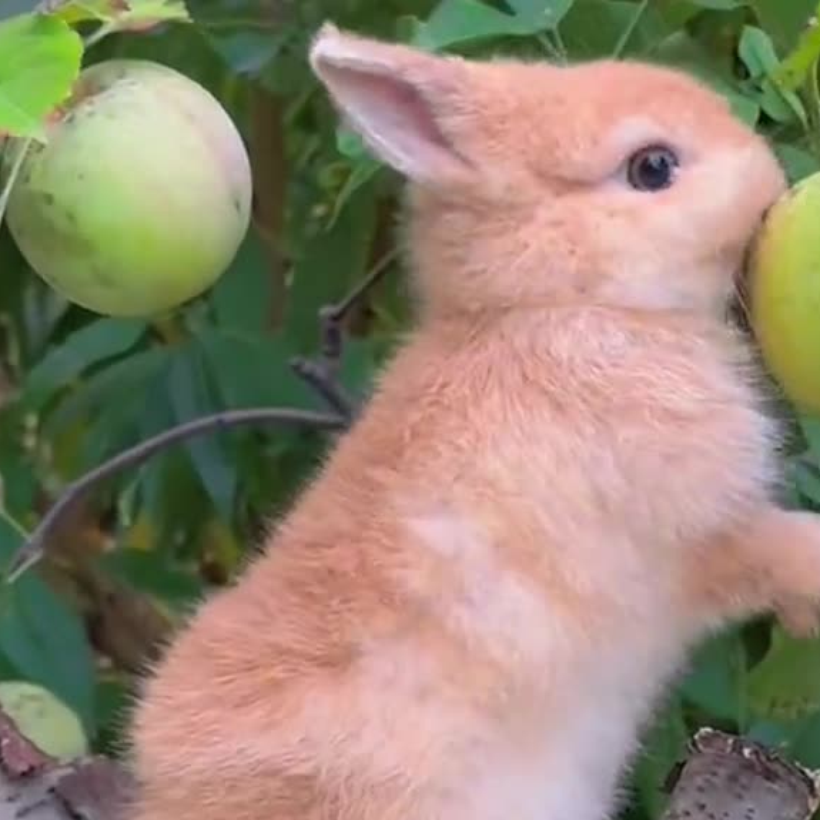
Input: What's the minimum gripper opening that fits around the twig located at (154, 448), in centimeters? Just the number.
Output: 0.4
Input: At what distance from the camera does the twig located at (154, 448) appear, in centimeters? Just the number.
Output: 90.4
